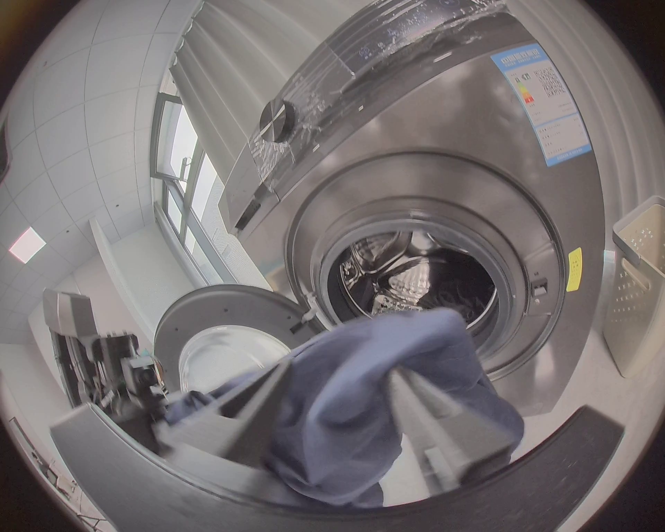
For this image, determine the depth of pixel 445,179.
Depth: 15.1 cm.
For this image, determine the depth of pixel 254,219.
Depth: 32.4 cm.
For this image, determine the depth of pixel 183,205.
Depth: 214.7 cm.
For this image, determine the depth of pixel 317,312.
Depth: 39.1 cm.
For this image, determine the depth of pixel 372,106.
Depth: 13.8 cm.
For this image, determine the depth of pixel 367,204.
Depth: 21.2 cm.
